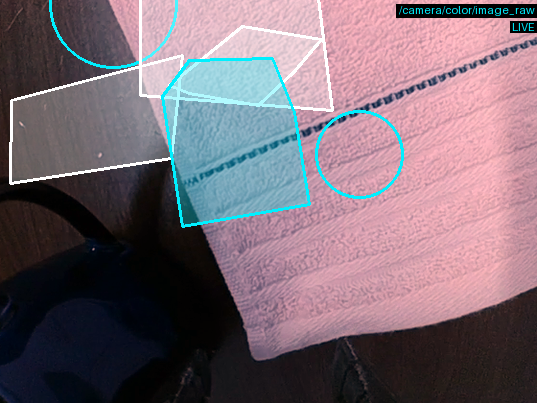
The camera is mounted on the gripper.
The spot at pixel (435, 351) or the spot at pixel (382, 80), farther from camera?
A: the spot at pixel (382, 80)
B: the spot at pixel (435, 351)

B

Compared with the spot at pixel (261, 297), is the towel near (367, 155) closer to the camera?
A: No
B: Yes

B

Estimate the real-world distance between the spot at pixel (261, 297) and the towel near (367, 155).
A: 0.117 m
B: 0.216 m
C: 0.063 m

C

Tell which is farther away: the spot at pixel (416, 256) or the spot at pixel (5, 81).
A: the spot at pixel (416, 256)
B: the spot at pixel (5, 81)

B

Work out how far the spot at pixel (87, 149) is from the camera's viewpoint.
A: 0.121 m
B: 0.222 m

A

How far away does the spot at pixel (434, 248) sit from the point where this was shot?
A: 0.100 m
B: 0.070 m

A

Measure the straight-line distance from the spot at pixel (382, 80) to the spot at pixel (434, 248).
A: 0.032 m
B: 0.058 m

B

